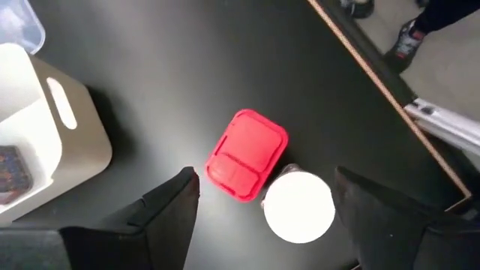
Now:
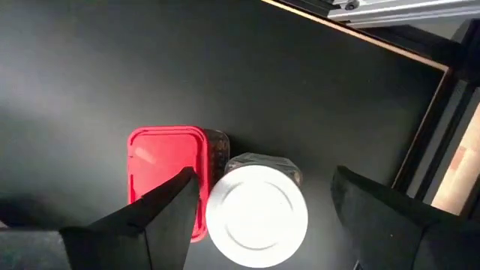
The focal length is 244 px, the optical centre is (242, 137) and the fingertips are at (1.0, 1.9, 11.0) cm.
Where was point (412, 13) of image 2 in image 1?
[471, 146]
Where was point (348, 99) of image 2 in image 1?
[383, 173]
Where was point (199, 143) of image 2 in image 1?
[281, 143]
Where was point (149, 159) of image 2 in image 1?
[244, 133]
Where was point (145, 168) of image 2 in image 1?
[238, 137]
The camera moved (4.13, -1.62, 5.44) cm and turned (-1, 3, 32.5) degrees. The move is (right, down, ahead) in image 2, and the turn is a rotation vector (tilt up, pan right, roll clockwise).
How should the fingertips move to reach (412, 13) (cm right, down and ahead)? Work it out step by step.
Match in image 1: (471, 146)
Lens distortion: small
Without the rotation = (471, 146) rotated by (1, -3, -32.5) degrees = (419, 26)
Shift in y = 26 − 13 = 13 px
Pixels from centre = 26 − 137 = -111 px
Depth = (focal length × move down − pixels from centre × move ahead) ÷ shift = (244 × (-1.62) − (-111) × 5.44) ÷ 13 = (-395.28 − (-603.84)) ÷ 13 = 208.56 ÷ 13 = 16.0 cm
Right of the camera ≈ 11.4 cm
Down from the camera ≈ -8.2 cm
From the fingertips = (right, down, depth) − fingertips = (11.4, -8.2, 16.0) − (1.0, 1.9, 11.0) = (10.4, -10.1, 5.0) cm
If I closed now, would that point be between the fingertips? no
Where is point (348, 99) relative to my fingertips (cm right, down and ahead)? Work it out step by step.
Match in image 1: (383, 173)
Lens distortion: small, but the point shifts too little to triangulate reliably
Estimated depth ≈ 20.6 cm
Right of the camera ≈ 9.1 cm
Down from the camera ≈ -3.2 cm
From the fingertips = (right, down, depth) − fingertips = (9.1, -3.2, 20.6) − (1.0, 1.9, 11.0) = (8.1, -5.1, 9.6) cm
If I closed now, would that point be between the fingertips? no
